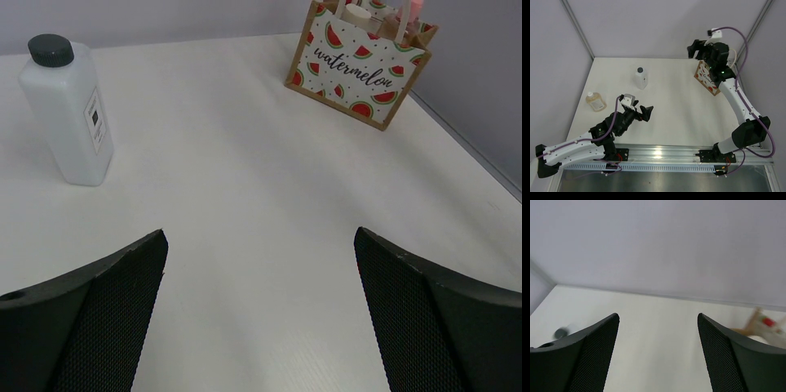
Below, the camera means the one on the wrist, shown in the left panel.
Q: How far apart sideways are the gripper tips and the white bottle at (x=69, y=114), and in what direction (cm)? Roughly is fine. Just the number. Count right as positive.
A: -19
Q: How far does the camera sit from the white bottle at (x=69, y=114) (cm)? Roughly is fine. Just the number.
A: 31
